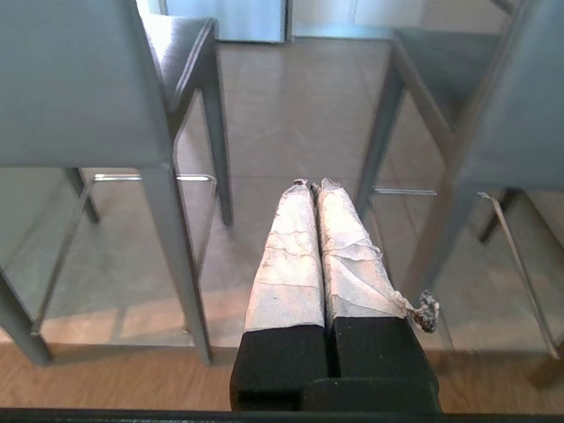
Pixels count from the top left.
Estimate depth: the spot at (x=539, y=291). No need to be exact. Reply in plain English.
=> Seen from the camera, the spot at (x=539, y=291) lies at a depth of 985 mm.
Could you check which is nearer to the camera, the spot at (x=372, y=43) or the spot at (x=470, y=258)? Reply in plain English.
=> When the spot at (x=372, y=43) and the spot at (x=470, y=258) are compared by distance to the camera, the closer is the spot at (x=470, y=258).
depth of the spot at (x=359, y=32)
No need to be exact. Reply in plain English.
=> The picture puts the spot at (x=359, y=32) at a depth of 2130 mm.
